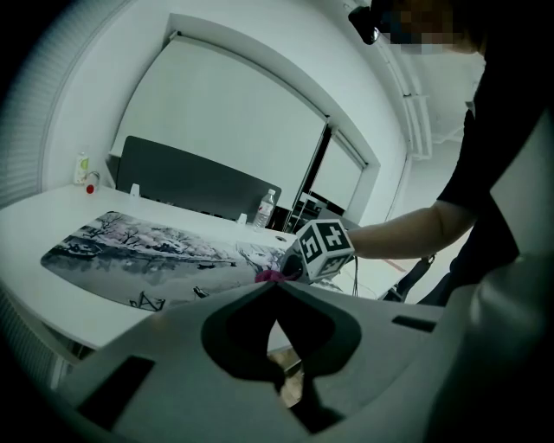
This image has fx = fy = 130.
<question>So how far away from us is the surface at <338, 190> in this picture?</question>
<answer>Roughly 132.0 cm from the viewpoint.</answer>
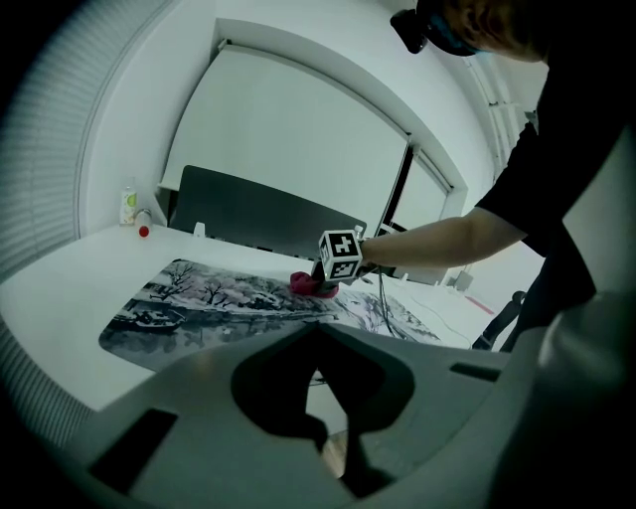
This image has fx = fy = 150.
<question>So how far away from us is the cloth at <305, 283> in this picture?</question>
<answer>Roughly 39.7 cm from the viewpoint.</answer>
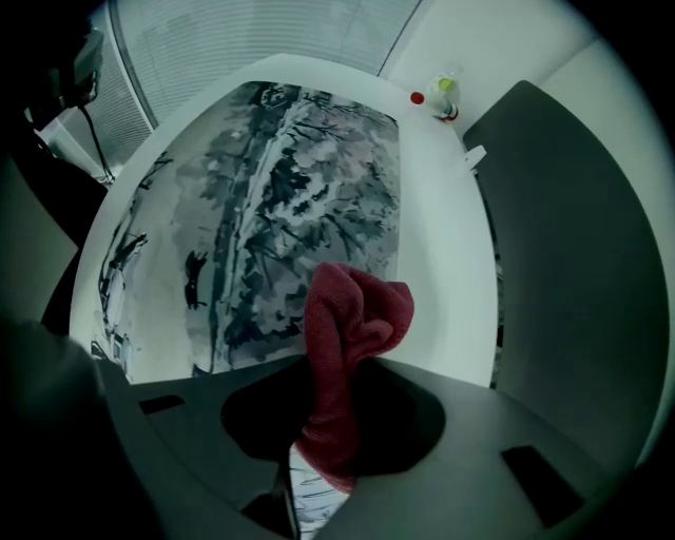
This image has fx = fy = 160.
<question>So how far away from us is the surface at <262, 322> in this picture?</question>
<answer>Roughly 11.0 cm from the viewpoint.</answer>
